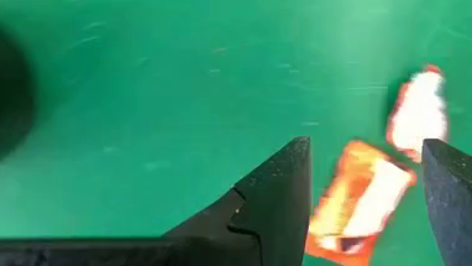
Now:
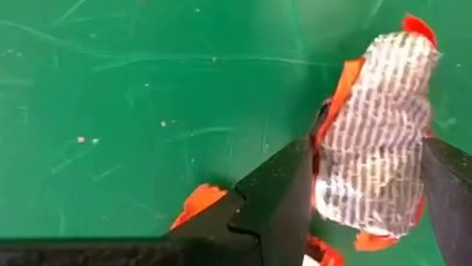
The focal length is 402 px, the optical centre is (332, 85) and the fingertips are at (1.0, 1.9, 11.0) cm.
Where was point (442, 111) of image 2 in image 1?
[455, 105]
